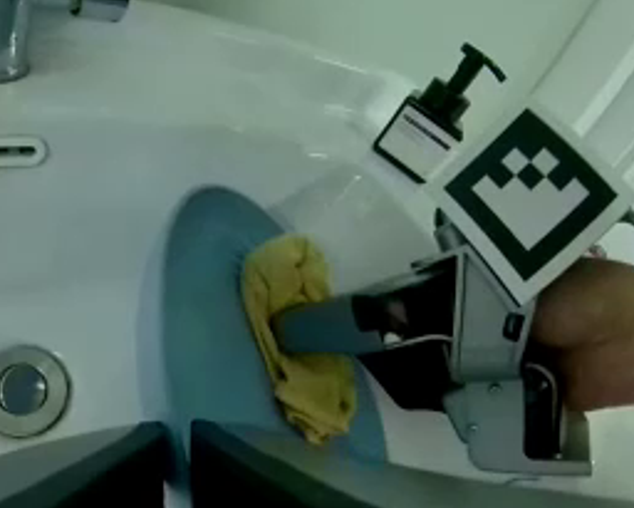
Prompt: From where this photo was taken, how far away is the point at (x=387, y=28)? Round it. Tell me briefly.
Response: Along the camera's viewing axis, the point at (x=387, y=28) is 23 in out.

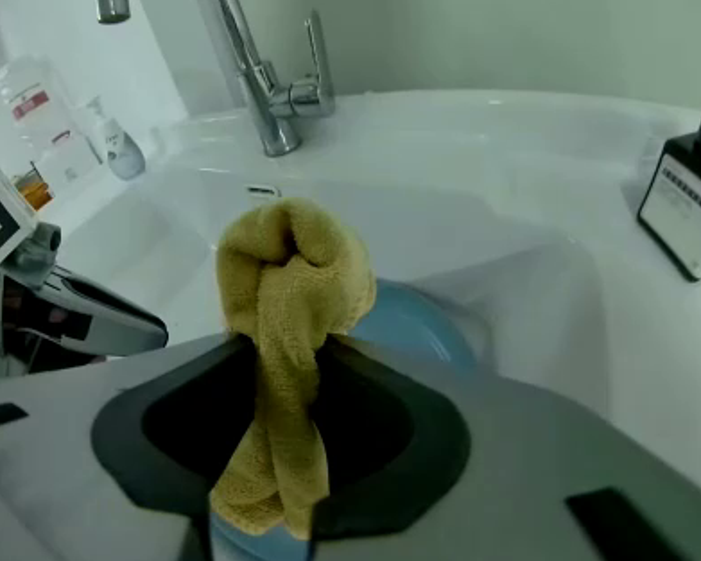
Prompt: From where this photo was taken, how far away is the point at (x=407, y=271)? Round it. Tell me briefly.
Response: Along the camera's viewing axis, the point at (x=407, y=271) is 10 in out.

